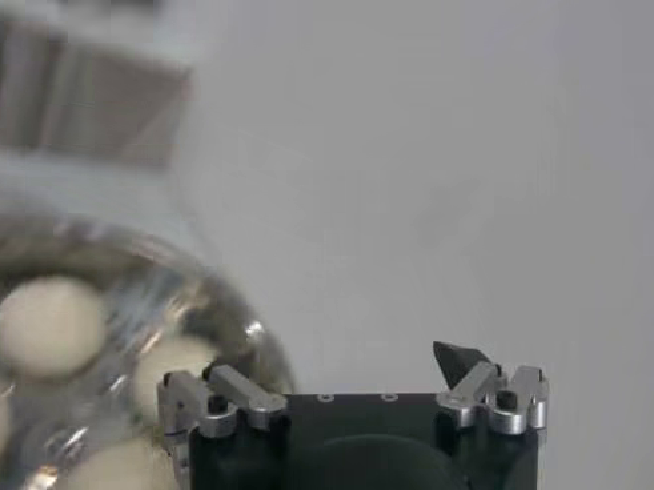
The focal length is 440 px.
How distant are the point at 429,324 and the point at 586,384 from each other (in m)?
0.155

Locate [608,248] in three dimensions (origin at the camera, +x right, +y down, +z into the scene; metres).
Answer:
(0.235, 0.003, 0.366)

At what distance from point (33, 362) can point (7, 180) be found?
50.3 cm

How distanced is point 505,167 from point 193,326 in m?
0.325

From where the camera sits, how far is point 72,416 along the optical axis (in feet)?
1.014

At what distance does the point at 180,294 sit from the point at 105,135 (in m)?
0.881

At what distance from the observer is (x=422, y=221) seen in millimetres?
485

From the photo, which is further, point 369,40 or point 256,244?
point 256,244

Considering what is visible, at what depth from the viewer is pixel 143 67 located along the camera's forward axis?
3.233 feet

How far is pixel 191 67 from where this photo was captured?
843 mm

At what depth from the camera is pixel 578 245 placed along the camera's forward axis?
38.0cm

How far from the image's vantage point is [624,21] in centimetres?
36.4

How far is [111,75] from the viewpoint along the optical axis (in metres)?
1.102

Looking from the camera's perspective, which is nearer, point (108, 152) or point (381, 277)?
point (381, 277)

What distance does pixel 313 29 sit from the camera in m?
0.615

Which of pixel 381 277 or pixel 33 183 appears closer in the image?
pixel 381 277

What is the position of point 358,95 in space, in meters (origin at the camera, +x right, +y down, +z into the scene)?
(0.040, -0.187, 0.554)

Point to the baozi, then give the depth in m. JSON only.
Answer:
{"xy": [48, 322], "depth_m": 0.309}
